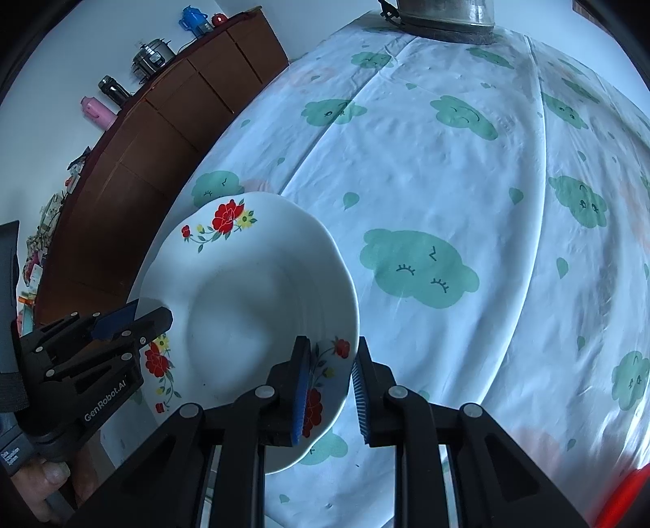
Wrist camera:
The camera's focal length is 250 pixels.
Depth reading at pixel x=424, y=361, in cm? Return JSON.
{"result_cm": 12.0}
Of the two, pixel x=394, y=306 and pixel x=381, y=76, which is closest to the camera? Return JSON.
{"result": "pixel x=394, y=306"}
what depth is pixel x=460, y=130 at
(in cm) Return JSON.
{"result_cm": 15.0}
